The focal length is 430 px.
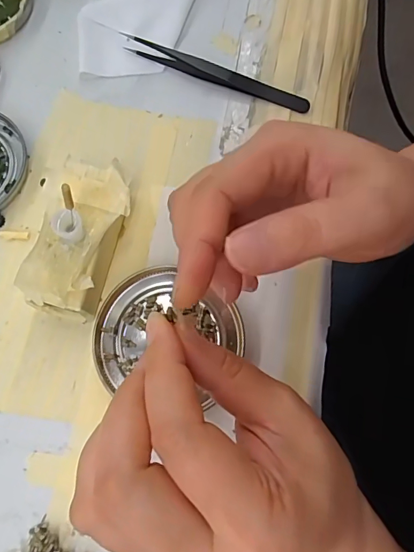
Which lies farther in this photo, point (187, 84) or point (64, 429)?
point (187, 84)

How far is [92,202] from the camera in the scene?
0.733 ft

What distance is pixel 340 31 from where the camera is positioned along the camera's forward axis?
0.288 metres

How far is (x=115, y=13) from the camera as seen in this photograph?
0.287 meters

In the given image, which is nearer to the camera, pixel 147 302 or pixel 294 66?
pixel 147 302

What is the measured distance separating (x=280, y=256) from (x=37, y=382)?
16.1cm

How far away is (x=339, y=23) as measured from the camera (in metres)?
0.289

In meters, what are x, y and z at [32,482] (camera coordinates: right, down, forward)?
(-0.089, 0.104, 0.225)

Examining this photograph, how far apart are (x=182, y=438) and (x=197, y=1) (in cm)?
29.3

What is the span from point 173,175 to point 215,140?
3.7cm

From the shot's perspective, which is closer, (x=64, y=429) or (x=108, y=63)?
(x=64, y=429)

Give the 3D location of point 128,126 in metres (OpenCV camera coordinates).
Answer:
(-0.052, -0.099, 0.272)

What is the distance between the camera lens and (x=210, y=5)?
0.966 feet

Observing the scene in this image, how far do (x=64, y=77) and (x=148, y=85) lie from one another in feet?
0.191

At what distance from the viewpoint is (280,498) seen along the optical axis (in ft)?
0.467

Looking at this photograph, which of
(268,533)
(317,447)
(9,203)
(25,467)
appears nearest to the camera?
(268,533)

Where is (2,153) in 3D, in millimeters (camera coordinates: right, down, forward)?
(-131, -78, 262)

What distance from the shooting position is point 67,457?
0.228 m

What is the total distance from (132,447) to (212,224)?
0.251ft

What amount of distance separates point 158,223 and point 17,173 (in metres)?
0.096

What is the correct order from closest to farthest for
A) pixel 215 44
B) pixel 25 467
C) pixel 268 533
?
1. pixel 268 533
2. pixel 25 467
3. pixel 215 44

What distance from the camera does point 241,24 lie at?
0.291 meters

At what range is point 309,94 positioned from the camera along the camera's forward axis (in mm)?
279
